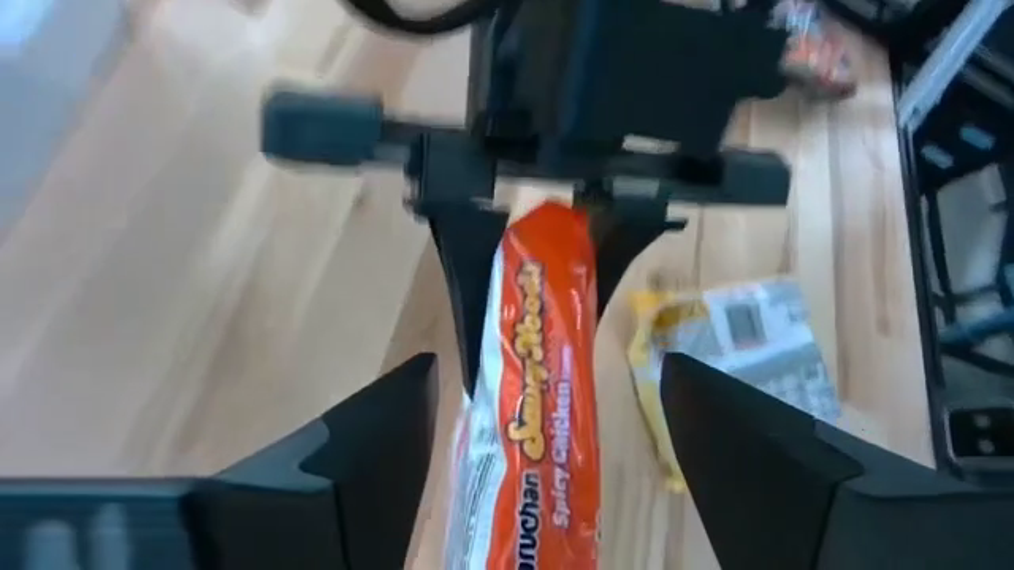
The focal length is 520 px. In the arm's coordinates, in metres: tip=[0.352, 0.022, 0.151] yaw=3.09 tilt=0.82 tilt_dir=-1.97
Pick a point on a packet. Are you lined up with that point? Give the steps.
Packet: pixel (531, 395)
Where the gripper would land, going straight down: (506, 406)
Error right in the picture ≈ 0.007 m
Error up in the picture ≈ 0.003 m
Picture right, in the arm's axes = (cos(yaw), sin(yaw)) = (cos(3.09), sin(3.09)) = (-0.999, 0.052)
Picture up, in the arm's axes = (-sin(yaw), cos(yaw)) = (-0.052, -0.999)
Move = error right × picture right + error up × picture up = 0.007 × (-0.999, 0.052) + 0.003 × (-0.052, -0.999) = (-0.007, -0.003) m
Target = tip + move = (0.352, 0.022) + (-0.007, -0.003) = (0.345, 0.019) m
Length of the move = √((-0.007)² + (-0.003)²) = 0.008 m
Lined up (within 0.02 m)? 0.008 < 0.02, so yes
